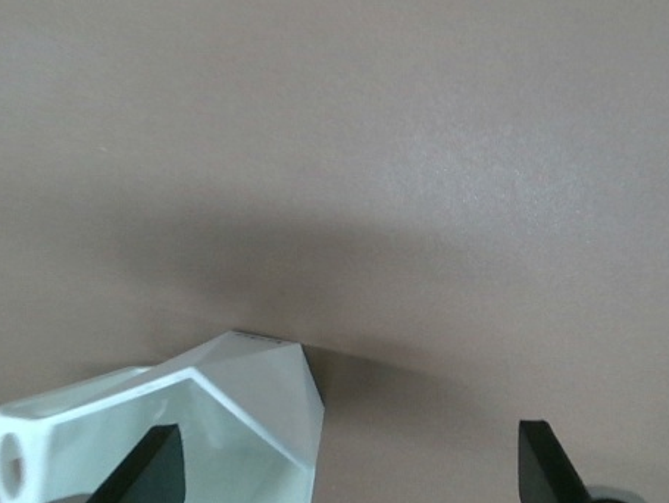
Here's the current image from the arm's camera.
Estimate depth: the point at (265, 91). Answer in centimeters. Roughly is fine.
I'd estimate 25 centimeters.
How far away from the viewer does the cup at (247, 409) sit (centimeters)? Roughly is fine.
That's 19 centimeters.
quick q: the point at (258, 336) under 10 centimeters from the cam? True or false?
False
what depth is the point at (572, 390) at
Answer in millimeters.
I'd estimate 247 millimeters.
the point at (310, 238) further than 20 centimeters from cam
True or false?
True
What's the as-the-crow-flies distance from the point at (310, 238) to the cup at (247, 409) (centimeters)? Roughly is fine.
Around 9 centimeters.
